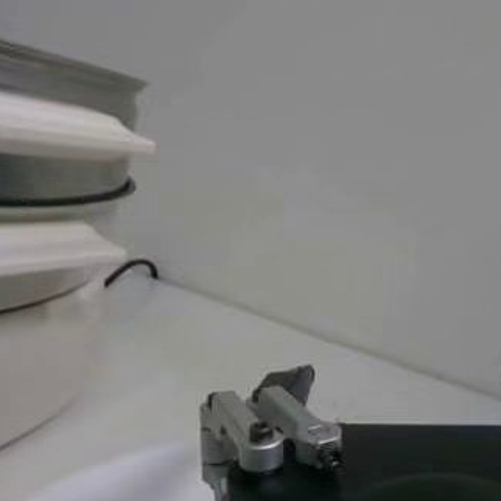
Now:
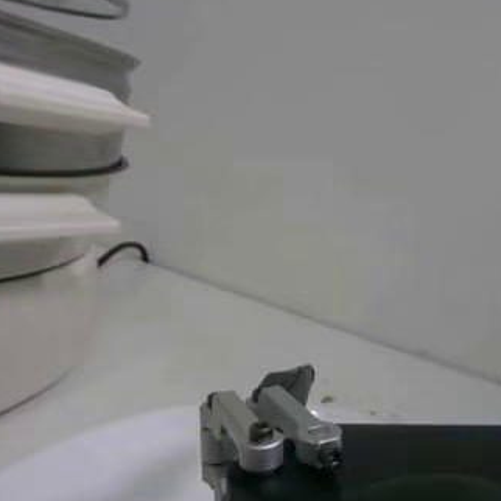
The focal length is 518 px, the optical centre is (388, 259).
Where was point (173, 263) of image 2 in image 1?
[182, 280]
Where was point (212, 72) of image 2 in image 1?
[221, 87]
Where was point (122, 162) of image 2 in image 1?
[129, 185]
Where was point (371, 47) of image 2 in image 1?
[381, 61]
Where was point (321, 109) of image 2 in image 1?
[331, 124]
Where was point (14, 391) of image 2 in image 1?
[18, 422]
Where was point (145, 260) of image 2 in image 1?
[155, 277]
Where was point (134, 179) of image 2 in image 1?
[144, 195]
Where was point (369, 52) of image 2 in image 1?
[379, 66]
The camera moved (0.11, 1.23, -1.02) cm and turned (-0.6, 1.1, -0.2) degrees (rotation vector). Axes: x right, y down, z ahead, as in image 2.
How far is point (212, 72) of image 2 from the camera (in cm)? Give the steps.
Match in image 1: (221, 87)
Lens distortion: small
Without the rotation = (221, 87) rotated by (0.6, -1.1, 0.2) degrees = (210, 79)
Shift in y = 79 - 72 = 7 px, too small to triangulate
Estimated depth ~ 57.3 cm
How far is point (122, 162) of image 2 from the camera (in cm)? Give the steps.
Match in image 1: (129, 185)
Lens distortion: small
Without the rotation = (129, 185) rotated by (0.6, -1.1, 0.2) degrees = (116, 178)
Shift in y = 178 - 162 = 16 px
Pixels from centre = 178 - 259 = -81 px
Depth = (focal length * move down - pixels from centre * move ahead) / shift = (518 * 1.23 - (-81) * (-1.02)) / 16 = (637.14 - 82.62) / 16 = 554.52 / 16 = 34.7 cm
